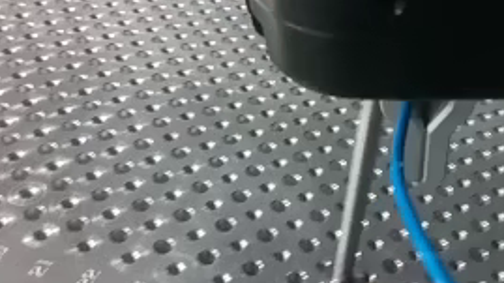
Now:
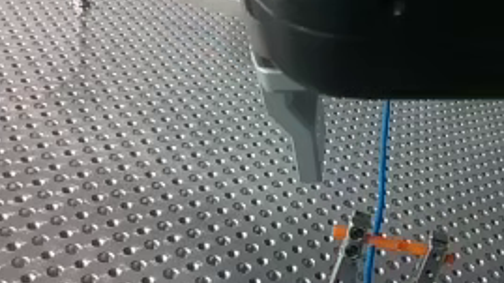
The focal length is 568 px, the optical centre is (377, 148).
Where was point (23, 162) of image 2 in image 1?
[83, 0]
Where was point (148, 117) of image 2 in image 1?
out of view
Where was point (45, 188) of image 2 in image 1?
[104, 20]
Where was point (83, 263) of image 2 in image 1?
[139, 81]
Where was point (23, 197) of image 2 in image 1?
[82, 28]
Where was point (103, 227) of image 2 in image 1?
[159, 53]
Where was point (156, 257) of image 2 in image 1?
[210, 79]
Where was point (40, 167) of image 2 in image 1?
[98, 4]
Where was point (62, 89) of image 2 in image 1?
out of view
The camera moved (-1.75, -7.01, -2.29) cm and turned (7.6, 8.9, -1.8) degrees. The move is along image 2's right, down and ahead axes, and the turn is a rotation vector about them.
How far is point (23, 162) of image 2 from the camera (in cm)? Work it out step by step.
In image 1: (83, 0)
Lens distortion: small
Corrected for the turn = (83, 0) rotated by (-7.6, -8.9, 1.8) degrees = (-25, 57)
Disparity in y = 57 − 162 = -105 px
Pixels from centre = 57 − 148 = -91 px
Depth = (focal length × move down − pixels from centre × move ahead) / disparity = (568 × (-7.01) − (-91) × (-2.29)) / (-105) = (-3981.68 − 208.39) / (-105) = -4190.07 / (-105) = 39.9 cm
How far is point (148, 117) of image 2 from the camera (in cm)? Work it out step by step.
In image 1: out of view, so can't triangulate
Depth by eye ≈ 49.2 cm
